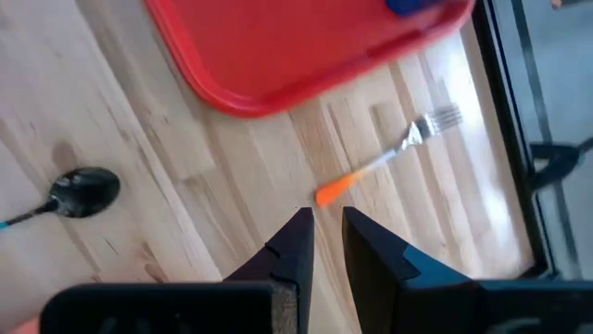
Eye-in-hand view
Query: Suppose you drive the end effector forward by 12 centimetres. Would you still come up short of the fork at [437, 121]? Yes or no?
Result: yes
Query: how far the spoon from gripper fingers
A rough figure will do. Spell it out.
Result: twenty-three centimetres
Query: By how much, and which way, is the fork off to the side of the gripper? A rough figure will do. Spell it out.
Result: sixteen centimetres to the right
